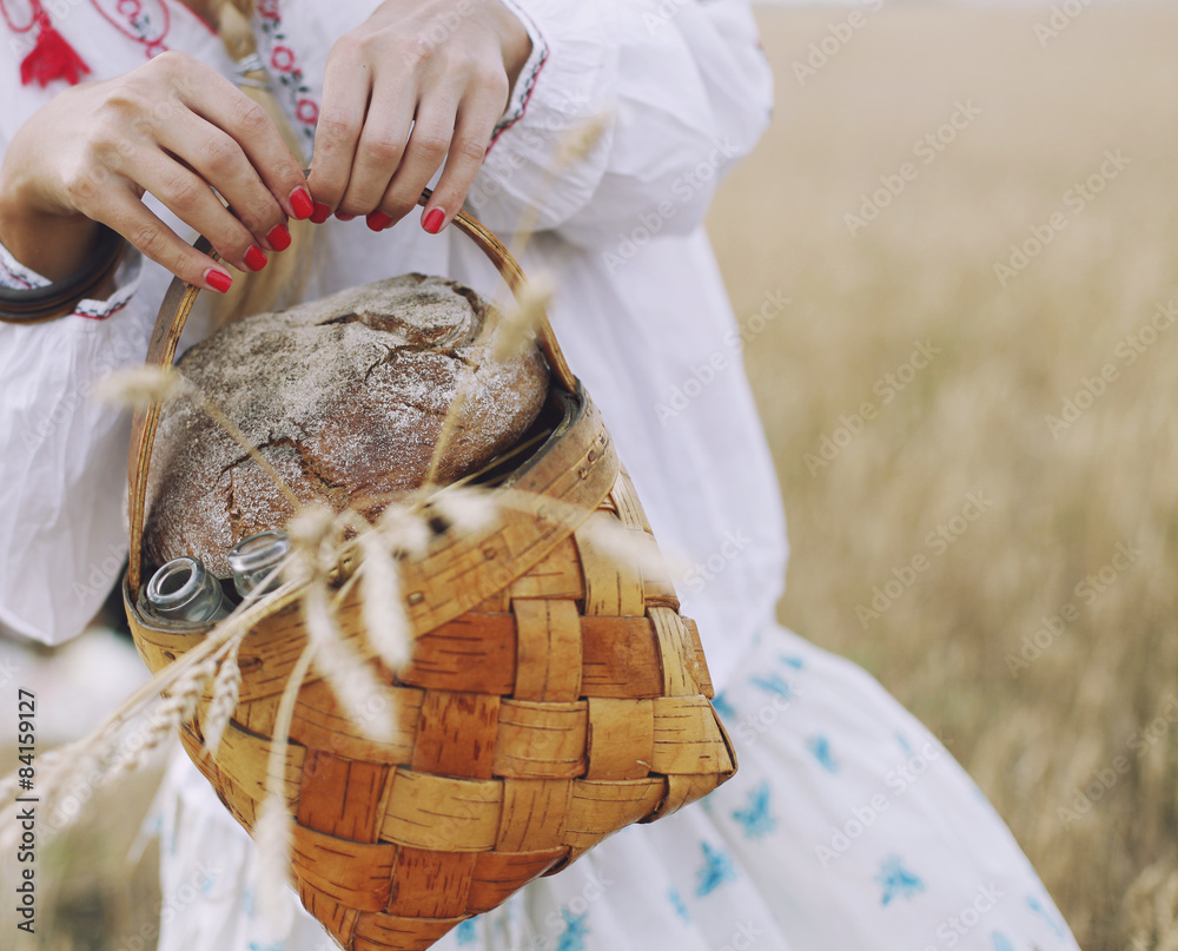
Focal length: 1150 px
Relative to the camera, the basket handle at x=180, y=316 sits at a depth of 51.5 centimeters.
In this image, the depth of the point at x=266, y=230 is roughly 54.1 centimeters.
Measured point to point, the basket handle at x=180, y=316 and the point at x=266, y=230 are 6.0 centimeters apart.
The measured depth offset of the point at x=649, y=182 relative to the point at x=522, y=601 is 19.5 centimeters.
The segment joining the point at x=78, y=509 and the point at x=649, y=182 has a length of 37.5 centimeters.
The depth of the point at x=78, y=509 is 63.6 centimeters.
